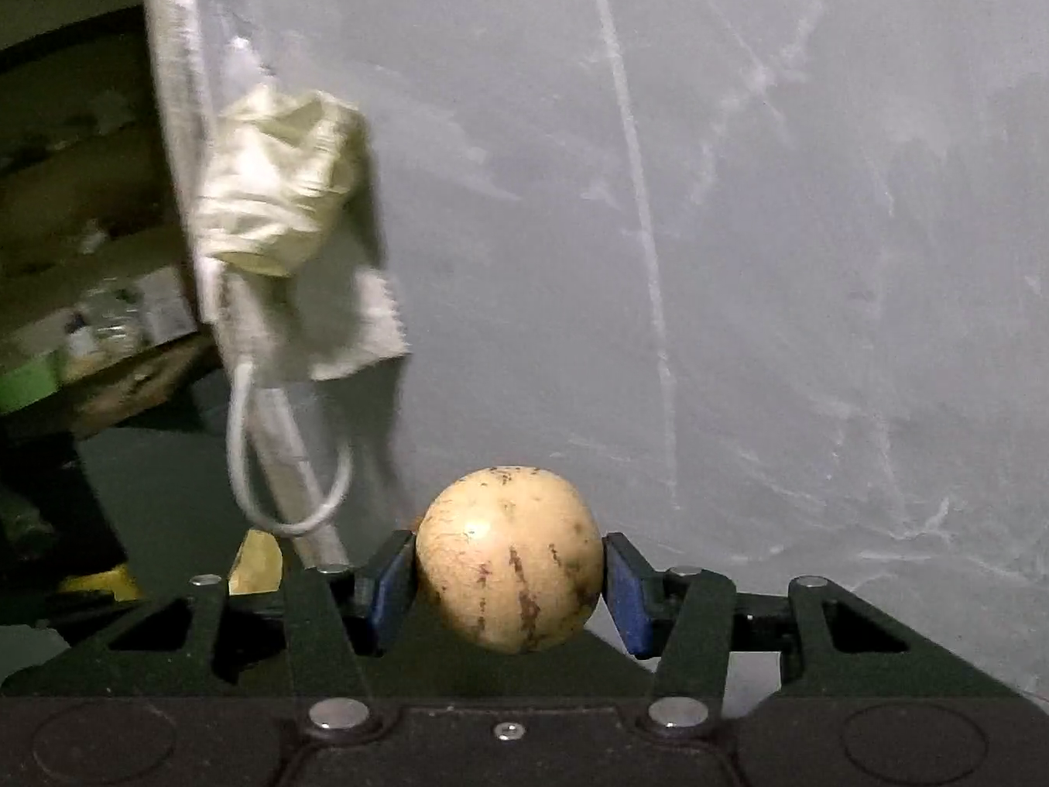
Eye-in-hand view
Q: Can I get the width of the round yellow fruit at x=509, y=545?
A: approximately 43 mm
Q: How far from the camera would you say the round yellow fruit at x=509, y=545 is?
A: approximately 126 mm
